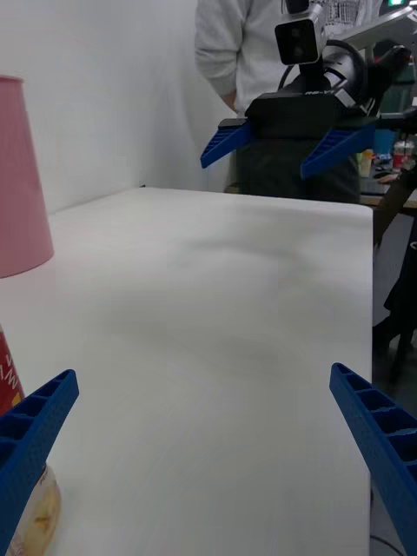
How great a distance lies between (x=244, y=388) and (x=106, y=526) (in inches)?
4.72

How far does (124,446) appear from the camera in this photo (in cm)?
20.5

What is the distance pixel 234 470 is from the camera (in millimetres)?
190

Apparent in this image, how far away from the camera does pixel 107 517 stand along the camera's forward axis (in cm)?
16.8

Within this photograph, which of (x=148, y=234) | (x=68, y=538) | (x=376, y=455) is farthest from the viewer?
(x=148, y=234)

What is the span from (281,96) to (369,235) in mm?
289

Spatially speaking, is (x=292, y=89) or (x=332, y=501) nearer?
(x=332, y=501)

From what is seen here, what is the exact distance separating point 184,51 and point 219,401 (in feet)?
3.648

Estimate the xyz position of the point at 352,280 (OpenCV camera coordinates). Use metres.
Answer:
(0.174, 0.000, 0.407)

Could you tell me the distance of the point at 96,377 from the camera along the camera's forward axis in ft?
0.861

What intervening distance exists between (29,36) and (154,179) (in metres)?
0.468

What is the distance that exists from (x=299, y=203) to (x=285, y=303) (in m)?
0.461

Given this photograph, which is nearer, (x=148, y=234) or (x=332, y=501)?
(x=332, y=501)

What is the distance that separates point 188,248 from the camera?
1.692 feet

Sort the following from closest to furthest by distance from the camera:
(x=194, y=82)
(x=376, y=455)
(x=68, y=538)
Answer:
(x=376, y=455) → (x=68, y=538) → (x=194, y=82)

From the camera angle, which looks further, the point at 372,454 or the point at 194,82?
the point at 194,82

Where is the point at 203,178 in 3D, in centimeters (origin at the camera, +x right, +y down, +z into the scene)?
(-1.2, -39.3, 131.5)

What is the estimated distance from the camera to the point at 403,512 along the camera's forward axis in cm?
8.7

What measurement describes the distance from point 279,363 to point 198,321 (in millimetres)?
93

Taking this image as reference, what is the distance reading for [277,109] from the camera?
0.372 m

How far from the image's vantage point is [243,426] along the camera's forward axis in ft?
0.711

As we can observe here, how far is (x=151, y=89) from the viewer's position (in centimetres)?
92.4

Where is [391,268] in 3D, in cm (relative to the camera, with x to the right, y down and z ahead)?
(106.6, -7.2, 196.2)
